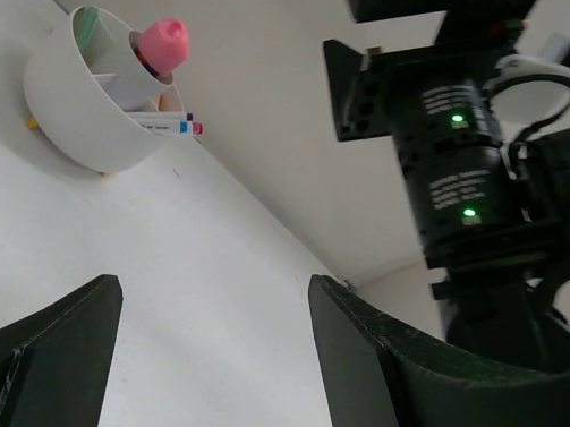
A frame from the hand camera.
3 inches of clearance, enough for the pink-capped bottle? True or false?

True

